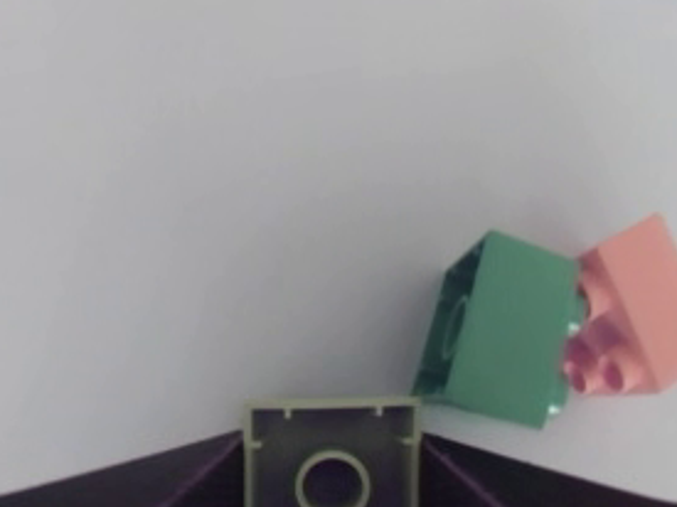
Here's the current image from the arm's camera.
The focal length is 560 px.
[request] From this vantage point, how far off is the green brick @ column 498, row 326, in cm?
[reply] ~9.3 cm
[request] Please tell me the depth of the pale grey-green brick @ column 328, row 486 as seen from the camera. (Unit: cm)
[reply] ~9.0 cm
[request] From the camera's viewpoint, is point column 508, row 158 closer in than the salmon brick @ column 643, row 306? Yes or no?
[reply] no
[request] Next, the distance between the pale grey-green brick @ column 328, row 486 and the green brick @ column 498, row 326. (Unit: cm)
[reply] ~4.0 cm
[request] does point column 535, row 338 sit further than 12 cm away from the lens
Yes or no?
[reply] no
